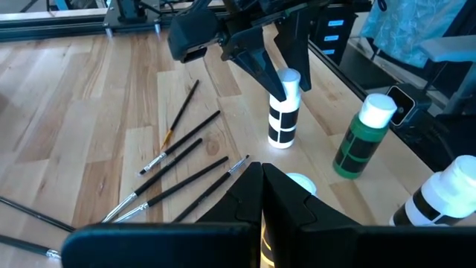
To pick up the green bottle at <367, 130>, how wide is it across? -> approximately 0.033 metres
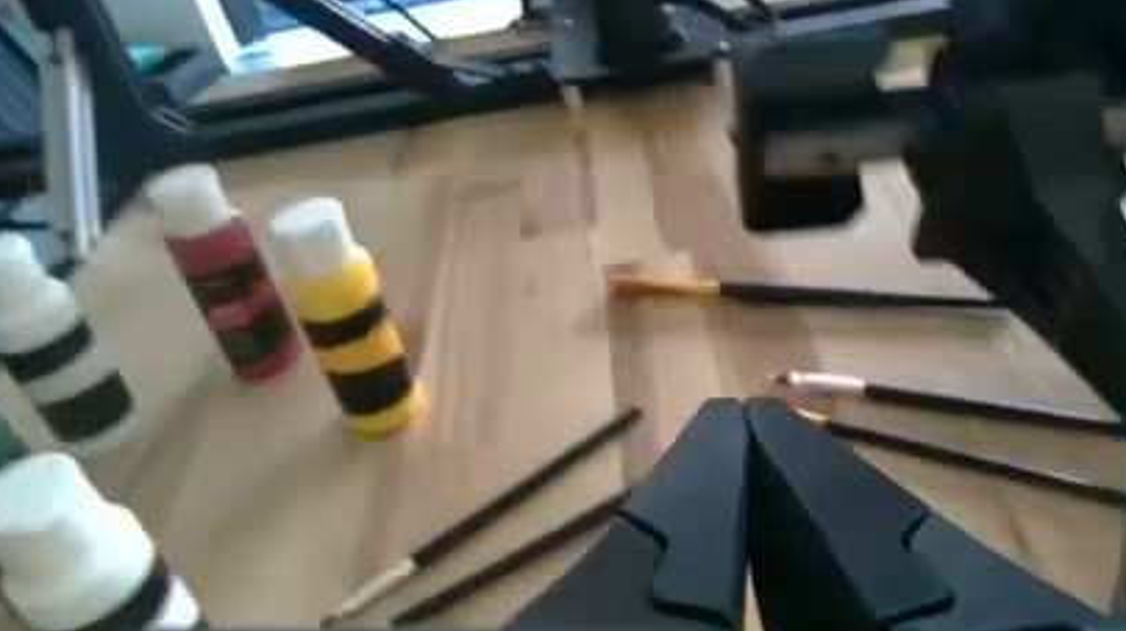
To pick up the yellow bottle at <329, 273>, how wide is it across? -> approximately 0.031 metres
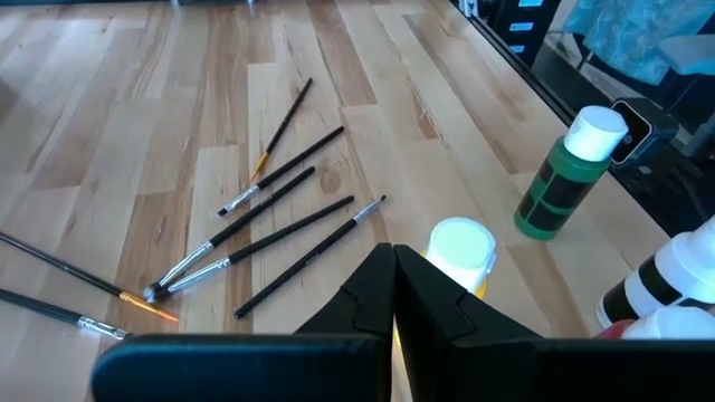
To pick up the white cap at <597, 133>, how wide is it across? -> approximately 0.027 metres
